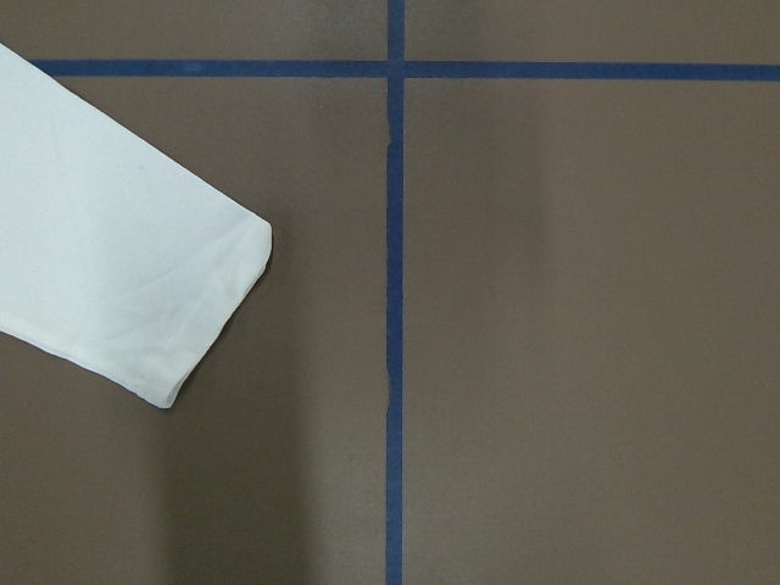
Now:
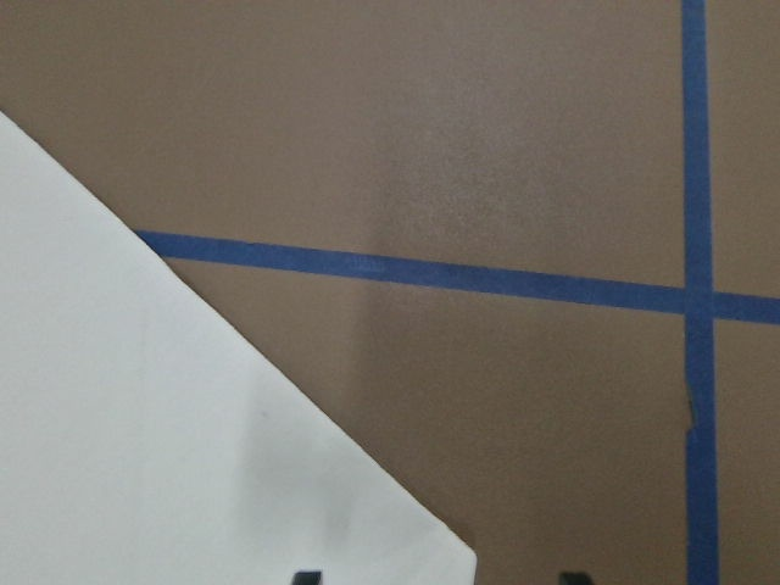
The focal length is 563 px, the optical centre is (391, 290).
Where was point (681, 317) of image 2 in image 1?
[385, 79]
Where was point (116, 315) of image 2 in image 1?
[31, 118]
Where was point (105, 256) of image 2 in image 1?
[13, 80]
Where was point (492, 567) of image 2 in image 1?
[283, 232]
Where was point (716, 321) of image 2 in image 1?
[405, 79]
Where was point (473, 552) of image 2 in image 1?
[268, 223]
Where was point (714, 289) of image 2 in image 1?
[405, 59]
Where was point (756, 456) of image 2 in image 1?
[425, 155]
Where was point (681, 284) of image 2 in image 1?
[385, 58]
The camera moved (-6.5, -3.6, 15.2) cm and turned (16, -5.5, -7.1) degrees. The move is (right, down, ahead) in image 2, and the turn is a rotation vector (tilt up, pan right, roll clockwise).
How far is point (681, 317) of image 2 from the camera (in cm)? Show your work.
Same point in image 1: (385, 79)
Lens distortion: small
Corrected for the turn = (385, 79) rotated by (-16, 5.5, 7.1) degrees = (453, 248)
Shift in x = 453 - 681 = -228 px
Pixels from centre = 453 - 391 = 62 px
Depth = (focal length × move right - pixels from centre × move ahead) / shift = (563 × (-6.5) - 62 × 15.2) / (-228) = (-3659.5 - 942.4) / (-228) = -4601.9 / (-228) = 20.2 cm
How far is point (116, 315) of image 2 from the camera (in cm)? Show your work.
Same point in image 1: (31, 118)
Lens distortion: small
Corrected for the turn = (31, 118) rotated by (-16, 5.5, 7.1) degrees = (131, 249)
Shift in y = 249 - 315 = -66 px
Pixels from centre = 249 - 290 = -41 px
Depth = (focal length × move down - pixels from centre × move ahead) / shift = (563 × (-3.6) - (-41) × 15.2) / (-66) = (-2026.8 - (-623.2)) / (-66) = -1403.6 / (-66) = 21.3 cm
